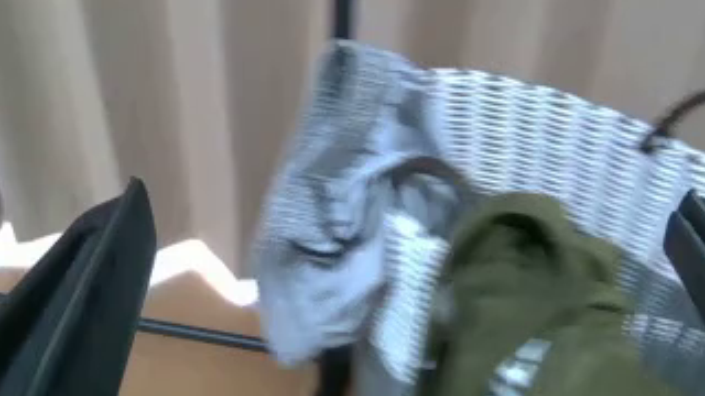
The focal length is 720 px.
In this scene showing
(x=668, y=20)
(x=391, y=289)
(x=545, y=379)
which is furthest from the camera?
(x=668, y=20)

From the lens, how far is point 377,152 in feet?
1.588

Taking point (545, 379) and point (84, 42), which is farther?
point (84, 42)

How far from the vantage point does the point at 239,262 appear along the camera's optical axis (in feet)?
3.513

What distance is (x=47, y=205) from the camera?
106.8 cm

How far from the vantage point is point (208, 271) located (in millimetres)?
1043

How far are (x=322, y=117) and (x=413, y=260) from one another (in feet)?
0.367

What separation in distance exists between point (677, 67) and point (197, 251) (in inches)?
27.76

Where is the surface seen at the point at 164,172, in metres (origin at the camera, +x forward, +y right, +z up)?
(1.015, -0.264, 0.035)

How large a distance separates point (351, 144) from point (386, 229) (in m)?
0.062

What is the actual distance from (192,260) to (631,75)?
652 millimetres

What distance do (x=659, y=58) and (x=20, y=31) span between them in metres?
0.789

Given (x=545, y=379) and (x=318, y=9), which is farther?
(x=318, y=9)

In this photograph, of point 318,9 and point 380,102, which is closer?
point 380,102

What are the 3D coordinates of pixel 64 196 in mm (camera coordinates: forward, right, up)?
(1068, -425, 1)

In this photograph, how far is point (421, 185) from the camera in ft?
1.605

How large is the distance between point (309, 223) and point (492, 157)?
33.2 centimetres

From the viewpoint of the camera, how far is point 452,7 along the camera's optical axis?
849mm

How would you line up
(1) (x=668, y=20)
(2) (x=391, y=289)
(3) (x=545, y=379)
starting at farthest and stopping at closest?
(1) (x=668, y=20), (2) (x=391, y=289), (3) (x=545, y=379)

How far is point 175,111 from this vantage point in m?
0.967

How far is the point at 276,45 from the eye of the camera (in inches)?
35.58

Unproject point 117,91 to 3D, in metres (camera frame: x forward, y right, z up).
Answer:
(0.943, -0.303, 0.138)

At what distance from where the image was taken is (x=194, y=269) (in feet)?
3.411
